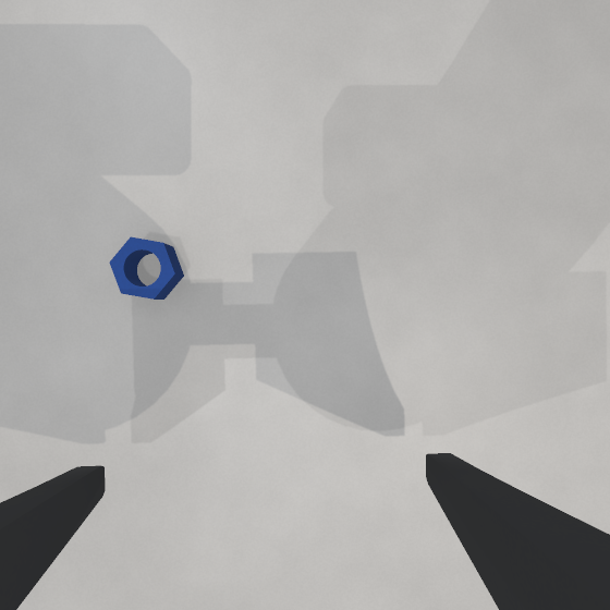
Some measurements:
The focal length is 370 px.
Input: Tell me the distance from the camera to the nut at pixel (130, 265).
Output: 12.8 cm
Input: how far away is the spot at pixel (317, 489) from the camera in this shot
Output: 13.6 cm
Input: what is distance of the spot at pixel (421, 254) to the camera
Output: 13.5 cm
